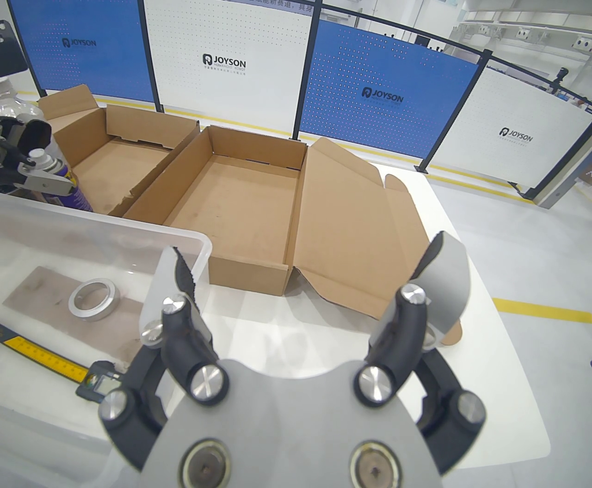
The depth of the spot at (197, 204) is 0.38 m.
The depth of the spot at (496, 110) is 1.93 m.
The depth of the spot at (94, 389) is 0.19 m.
